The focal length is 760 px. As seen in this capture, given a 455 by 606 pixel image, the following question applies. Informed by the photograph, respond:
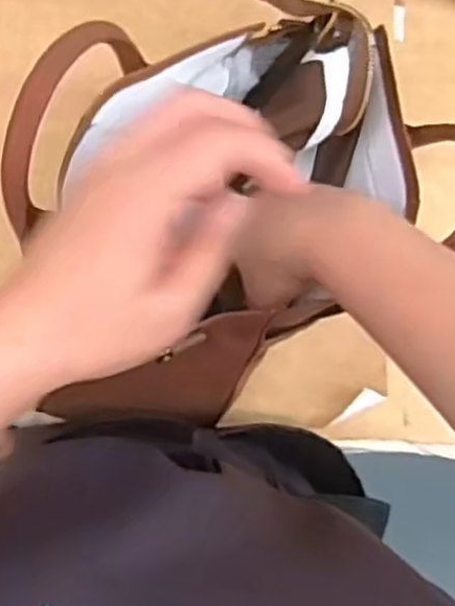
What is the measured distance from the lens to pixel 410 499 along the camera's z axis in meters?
0.625

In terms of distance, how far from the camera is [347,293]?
366 millimetres

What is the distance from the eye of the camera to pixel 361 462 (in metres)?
0.642

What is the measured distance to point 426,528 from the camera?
61.7 cm

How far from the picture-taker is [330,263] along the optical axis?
0.371m

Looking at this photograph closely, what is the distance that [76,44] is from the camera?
340mm

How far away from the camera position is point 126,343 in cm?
26.9

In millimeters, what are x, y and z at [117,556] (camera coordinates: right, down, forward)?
(-39, 87, 266)

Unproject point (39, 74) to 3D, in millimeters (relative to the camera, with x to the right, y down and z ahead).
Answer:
(-85, -104, 333)

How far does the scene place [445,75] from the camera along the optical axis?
23.97 inches

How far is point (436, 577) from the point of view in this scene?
60.8 cm

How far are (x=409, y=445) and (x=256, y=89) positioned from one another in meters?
0.283

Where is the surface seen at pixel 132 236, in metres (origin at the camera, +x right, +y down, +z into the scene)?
(-0.033, -0.023, 0.258)
